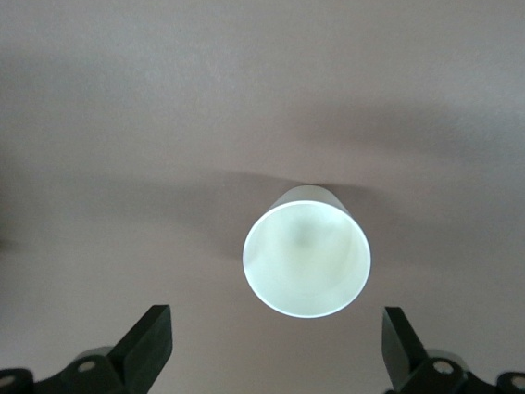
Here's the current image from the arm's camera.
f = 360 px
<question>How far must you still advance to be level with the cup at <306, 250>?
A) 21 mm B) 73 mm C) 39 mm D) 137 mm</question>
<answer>D</answer>
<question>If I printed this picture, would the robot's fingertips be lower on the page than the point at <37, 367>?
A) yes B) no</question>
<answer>B</answer>
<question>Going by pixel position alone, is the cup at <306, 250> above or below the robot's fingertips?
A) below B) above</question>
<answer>B</answer>
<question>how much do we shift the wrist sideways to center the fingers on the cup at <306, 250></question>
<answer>16 mm to the right</answer>
